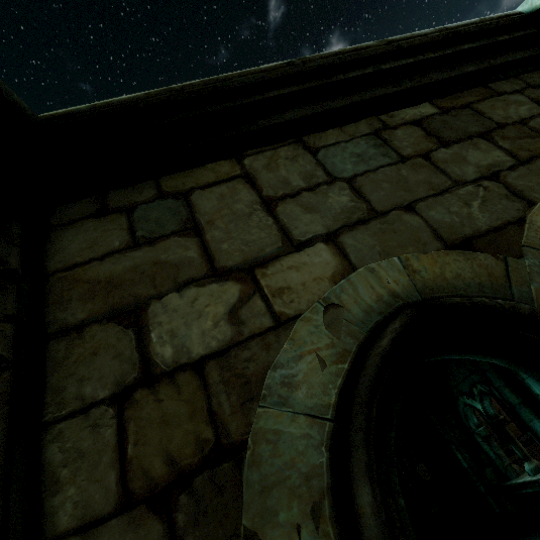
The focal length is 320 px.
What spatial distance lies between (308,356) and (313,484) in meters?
0.34

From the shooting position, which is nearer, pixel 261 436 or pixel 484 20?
pixel 261 436

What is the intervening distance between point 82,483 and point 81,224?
3.44 feet

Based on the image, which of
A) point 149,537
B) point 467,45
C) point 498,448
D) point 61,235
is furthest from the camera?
point 498,448

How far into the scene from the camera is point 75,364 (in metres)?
1.08

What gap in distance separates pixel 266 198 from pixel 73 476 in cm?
120

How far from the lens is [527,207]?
1379 mm

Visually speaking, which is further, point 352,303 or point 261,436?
point 352,303

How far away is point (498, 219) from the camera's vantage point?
1.34 metres

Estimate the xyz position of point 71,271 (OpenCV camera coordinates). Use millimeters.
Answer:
(-794, 2, 1328)

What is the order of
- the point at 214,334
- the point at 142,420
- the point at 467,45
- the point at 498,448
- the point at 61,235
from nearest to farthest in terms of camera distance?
the point at 142,420 < the point at 214,334 < the point at 61,235 < the point at 467,45 < the point at 498,448

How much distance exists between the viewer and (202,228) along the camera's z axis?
4.71ft

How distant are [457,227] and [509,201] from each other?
0.32 metres

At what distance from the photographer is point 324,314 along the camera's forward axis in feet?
3.67

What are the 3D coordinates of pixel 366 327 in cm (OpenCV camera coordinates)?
(33, 19, 108)

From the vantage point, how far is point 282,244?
134cm

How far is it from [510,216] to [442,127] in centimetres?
73

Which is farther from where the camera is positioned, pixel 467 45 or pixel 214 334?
pixel 467 45

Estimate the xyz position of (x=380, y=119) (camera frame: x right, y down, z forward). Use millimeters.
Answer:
(662, -904, 1889)

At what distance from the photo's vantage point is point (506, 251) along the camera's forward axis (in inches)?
48.3

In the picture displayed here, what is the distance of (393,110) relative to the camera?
1.94 metres

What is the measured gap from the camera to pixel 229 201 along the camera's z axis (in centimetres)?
153

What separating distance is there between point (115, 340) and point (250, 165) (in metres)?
1.06
